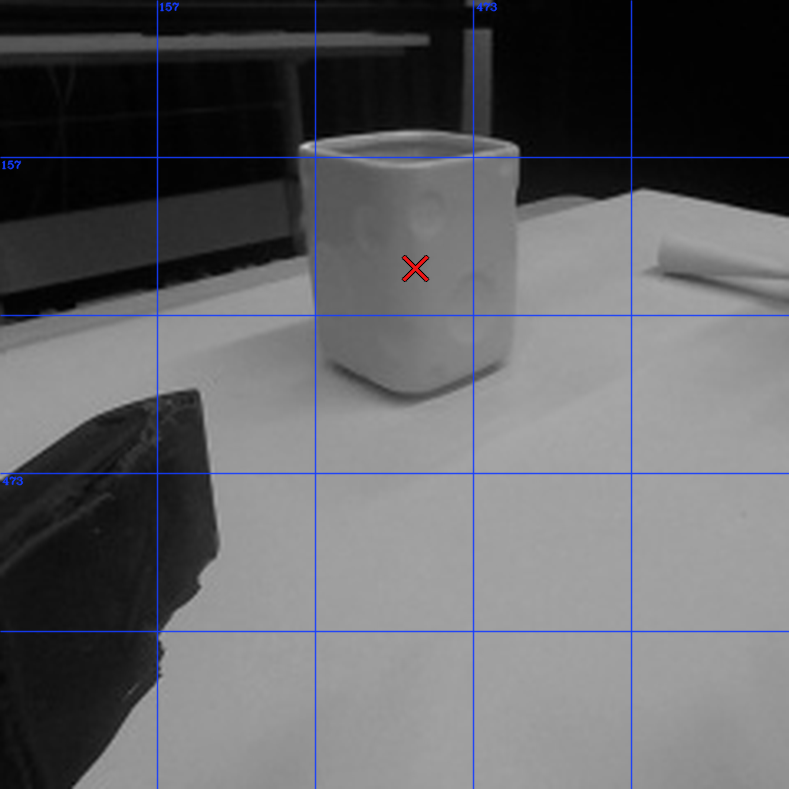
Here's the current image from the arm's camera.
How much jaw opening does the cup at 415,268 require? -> 9.9 centimeters
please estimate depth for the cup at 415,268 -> 30.5 centimeters
